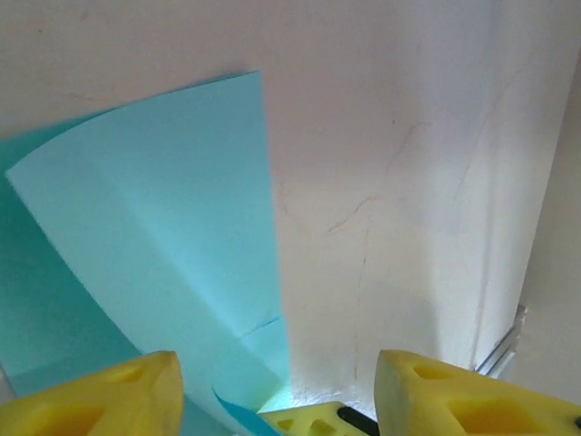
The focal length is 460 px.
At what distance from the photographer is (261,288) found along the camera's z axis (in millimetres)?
185

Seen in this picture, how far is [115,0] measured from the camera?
0.110 m

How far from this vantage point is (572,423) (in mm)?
65

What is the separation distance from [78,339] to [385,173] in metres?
0.169

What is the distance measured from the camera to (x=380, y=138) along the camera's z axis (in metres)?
0.228

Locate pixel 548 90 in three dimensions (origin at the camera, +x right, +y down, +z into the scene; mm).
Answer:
(263, -130, 470)

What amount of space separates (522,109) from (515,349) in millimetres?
432

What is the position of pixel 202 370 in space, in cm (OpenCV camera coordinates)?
(-3.3, 5.6, 16.8)

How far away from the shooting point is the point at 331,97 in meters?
0.188

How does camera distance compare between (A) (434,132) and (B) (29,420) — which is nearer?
(B) (29,420)

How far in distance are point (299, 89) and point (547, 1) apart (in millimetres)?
341

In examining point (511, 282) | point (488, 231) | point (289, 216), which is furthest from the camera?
point (511, 282)

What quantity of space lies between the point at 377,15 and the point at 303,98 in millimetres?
60

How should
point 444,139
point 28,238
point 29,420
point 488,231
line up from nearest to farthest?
point 29,420
point 28,238
point 444,139
point 488,231

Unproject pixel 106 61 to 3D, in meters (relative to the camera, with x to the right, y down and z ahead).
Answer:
(-0.046, -0.040, 0.112)

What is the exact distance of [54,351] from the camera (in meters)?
0.121

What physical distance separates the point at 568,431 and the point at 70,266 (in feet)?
0.365

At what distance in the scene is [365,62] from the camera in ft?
0.661

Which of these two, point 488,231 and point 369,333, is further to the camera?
point 488,231

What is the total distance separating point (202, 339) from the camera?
0.164 meters

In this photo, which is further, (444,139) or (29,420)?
(444,139)

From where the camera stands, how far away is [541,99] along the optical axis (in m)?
0.459

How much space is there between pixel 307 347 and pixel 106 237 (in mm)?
130
